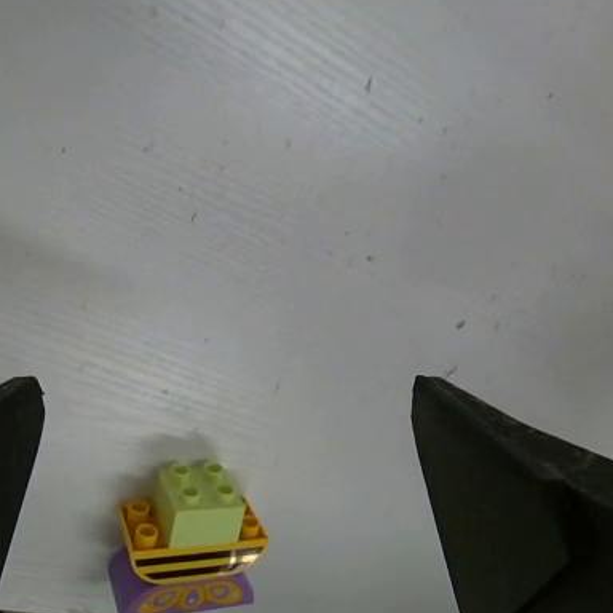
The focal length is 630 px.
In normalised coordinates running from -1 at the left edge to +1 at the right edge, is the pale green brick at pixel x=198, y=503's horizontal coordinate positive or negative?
Negative
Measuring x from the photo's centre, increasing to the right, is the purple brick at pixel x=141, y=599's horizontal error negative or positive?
Negative
